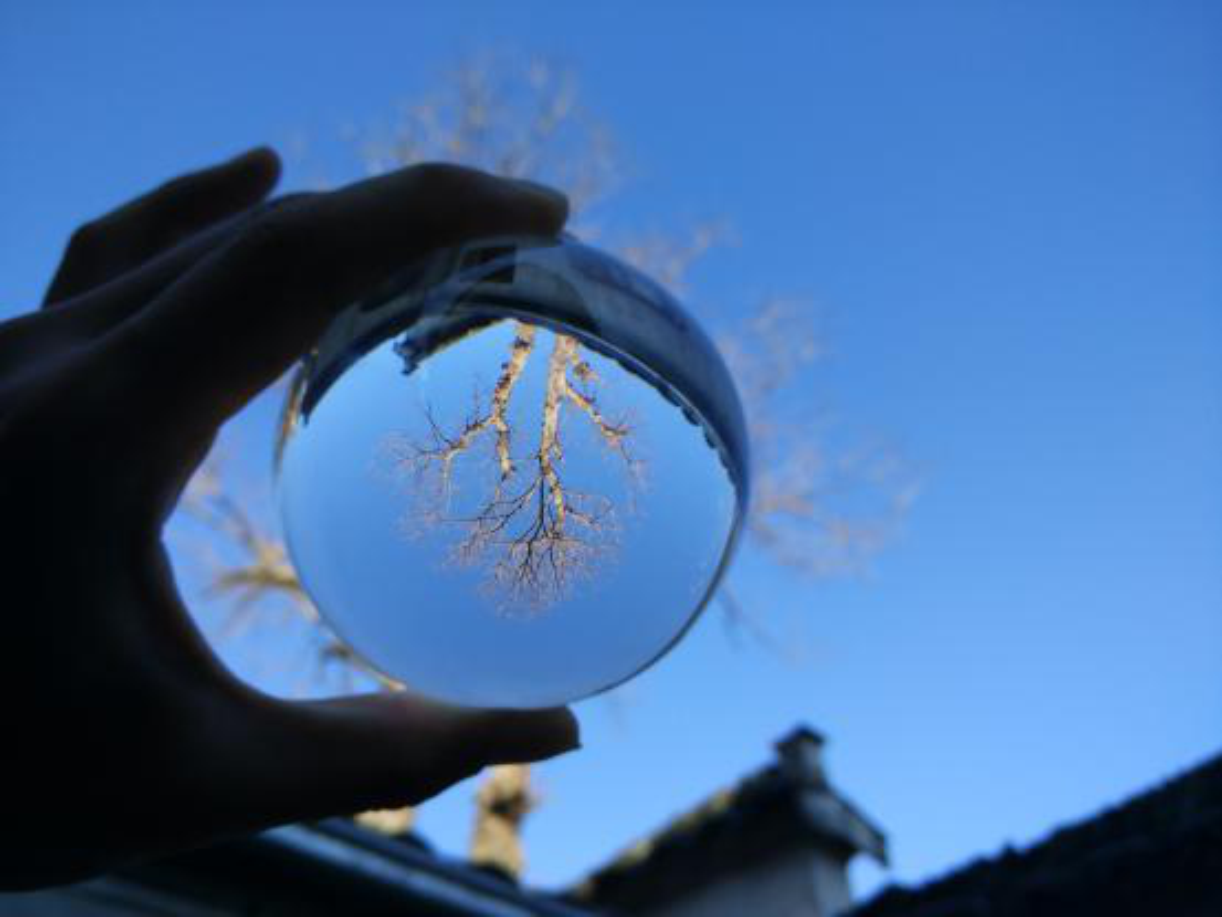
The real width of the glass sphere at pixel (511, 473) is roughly 79 millimeters.
